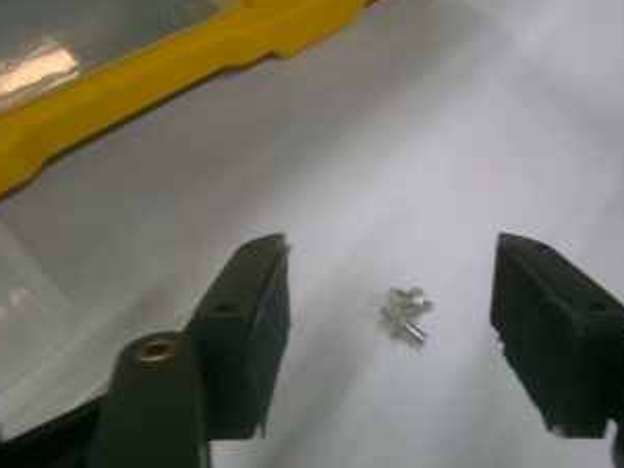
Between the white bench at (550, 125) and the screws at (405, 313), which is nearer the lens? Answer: The screws is closer to the camera.
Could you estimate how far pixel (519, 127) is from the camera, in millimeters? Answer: Close to 202 millimeters.
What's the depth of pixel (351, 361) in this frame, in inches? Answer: Somewhere near 5.4 inches.
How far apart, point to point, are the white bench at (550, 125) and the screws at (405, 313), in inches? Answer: approx 5.1 inches
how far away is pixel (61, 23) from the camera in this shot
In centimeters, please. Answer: It's about 17.4 centimeters away.
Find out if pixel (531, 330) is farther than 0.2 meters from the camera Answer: No.
